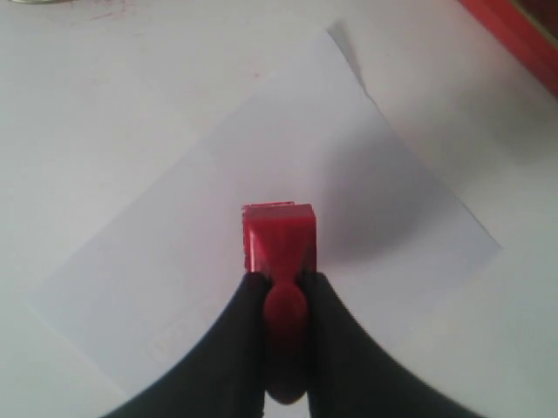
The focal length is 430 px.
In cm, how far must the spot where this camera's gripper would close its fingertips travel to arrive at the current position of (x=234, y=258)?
4.2

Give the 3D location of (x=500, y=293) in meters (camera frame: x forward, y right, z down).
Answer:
(0.164, 0.084, 0.039)

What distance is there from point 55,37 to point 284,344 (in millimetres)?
124

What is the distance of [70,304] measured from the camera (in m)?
0.16

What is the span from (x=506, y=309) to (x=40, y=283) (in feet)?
0.56

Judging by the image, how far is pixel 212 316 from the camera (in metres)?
0.16

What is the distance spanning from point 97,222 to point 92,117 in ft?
0.12

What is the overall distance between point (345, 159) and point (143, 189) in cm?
7.3

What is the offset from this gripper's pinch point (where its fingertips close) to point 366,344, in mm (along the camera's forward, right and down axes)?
(-39, 15, -3)

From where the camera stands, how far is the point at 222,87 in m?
0.15

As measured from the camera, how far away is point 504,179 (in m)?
0.16

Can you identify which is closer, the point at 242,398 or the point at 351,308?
the point at 242,398

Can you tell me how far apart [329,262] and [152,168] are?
7.2cm

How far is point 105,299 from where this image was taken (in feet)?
0.51

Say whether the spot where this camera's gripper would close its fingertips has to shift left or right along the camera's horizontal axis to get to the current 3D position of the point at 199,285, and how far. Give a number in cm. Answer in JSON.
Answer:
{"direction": "left", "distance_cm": 3.0}

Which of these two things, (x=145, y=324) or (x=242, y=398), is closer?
(x=242, y=398)

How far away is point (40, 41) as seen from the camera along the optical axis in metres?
0.14

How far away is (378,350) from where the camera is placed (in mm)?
79

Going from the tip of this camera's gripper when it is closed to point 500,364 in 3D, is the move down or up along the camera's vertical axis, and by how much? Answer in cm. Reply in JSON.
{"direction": "down", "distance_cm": 3.5}

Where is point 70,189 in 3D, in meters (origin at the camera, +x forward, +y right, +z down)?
(0.151, -0.072, 0.000)

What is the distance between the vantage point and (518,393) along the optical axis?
0.17 m

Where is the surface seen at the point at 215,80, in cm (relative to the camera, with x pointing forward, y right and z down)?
(14.9, -2.1, -3.8)

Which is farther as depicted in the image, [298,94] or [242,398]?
[298,94]

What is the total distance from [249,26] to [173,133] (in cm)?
4.5

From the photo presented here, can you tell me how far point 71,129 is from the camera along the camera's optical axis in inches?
5.84
